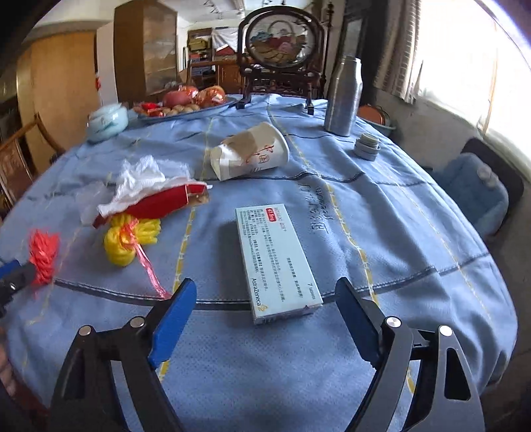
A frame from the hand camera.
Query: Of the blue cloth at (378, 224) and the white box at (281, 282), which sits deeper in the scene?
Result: blue cloth
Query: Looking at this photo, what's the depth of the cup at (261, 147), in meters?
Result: 0.229
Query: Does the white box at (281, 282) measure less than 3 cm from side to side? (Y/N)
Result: N
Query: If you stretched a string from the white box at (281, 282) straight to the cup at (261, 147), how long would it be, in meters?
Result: 0.163
